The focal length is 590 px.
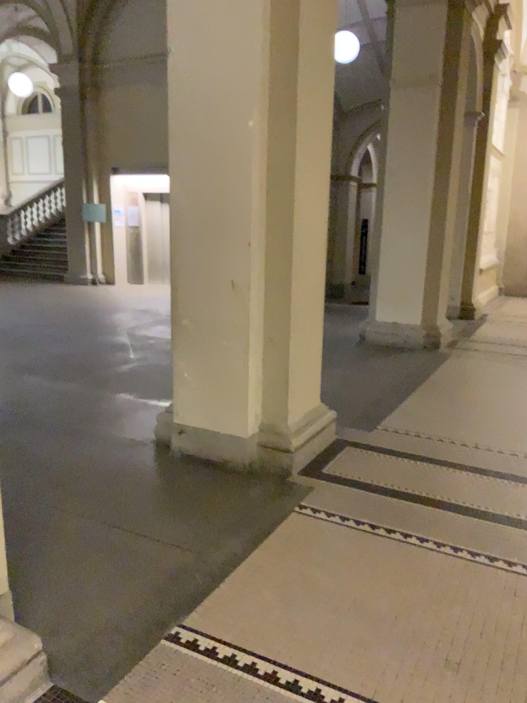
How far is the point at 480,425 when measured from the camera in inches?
172

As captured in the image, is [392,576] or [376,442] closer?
[392,576]

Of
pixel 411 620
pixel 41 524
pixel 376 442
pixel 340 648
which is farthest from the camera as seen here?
pixel 376 442

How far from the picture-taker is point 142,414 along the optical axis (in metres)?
4.60

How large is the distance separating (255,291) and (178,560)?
5.30ft

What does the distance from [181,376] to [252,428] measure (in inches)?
22.8

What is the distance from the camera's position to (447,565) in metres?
2.64

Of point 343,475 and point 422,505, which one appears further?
point 343,475

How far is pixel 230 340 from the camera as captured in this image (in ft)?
11.6

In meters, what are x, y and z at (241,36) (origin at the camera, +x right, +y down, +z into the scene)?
(-0.13, -1.71, 3.21)

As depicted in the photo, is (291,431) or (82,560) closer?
(82,560)

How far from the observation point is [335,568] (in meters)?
2.60

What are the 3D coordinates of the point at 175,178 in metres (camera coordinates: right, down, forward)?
(-0.53, -1.01, 3.47)

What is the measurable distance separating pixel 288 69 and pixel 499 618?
2945 mm

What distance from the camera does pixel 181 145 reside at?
11.2ft

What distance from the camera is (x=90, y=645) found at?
82.8 inches

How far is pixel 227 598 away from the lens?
7.79ft

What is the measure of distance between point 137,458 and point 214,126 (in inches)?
82.0

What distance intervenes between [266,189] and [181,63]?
85 cm

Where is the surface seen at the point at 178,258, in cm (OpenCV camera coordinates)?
(-53, -56, 360)

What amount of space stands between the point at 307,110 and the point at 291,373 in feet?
5.22

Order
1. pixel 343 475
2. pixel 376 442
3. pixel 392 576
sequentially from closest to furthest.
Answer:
pixel 392 576
pixel 343 475
pixel 376 442

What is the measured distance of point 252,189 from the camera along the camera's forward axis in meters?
3.41
